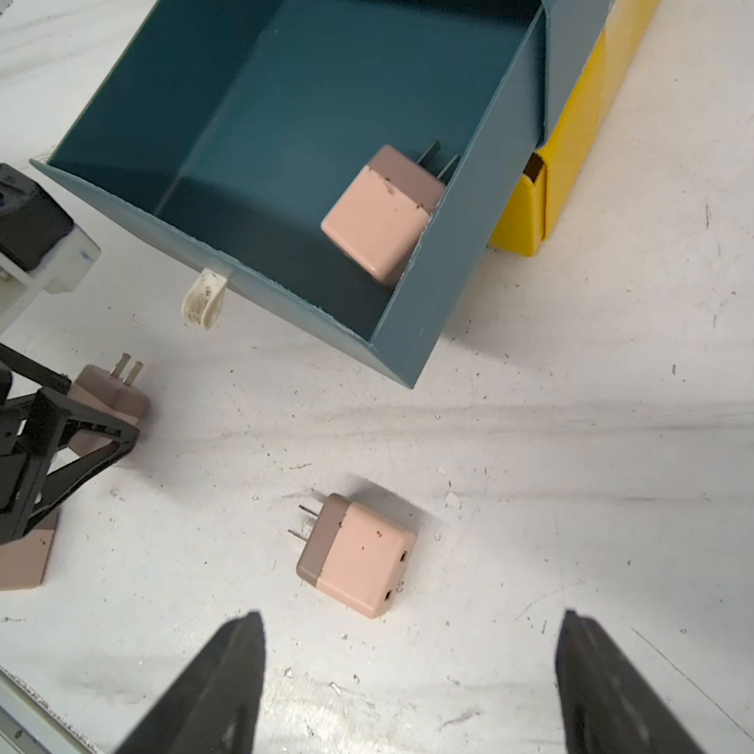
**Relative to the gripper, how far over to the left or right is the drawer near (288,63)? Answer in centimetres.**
Left by 6.6 centimetres

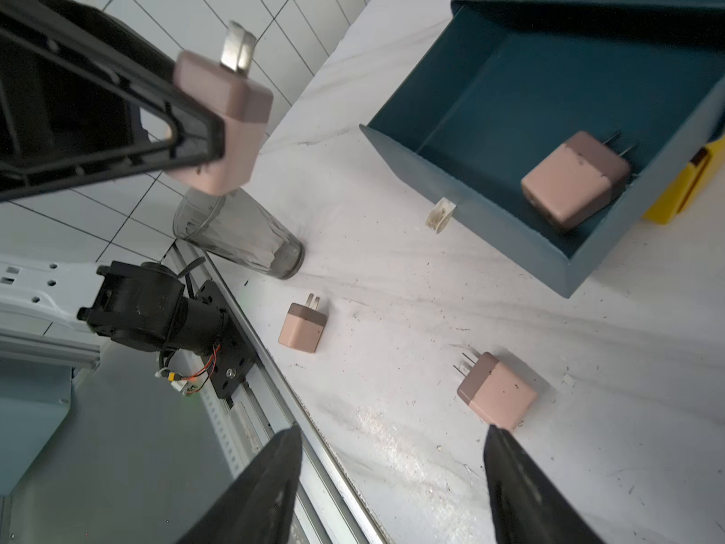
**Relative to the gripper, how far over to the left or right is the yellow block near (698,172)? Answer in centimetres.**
Right by 19.8 centimetres

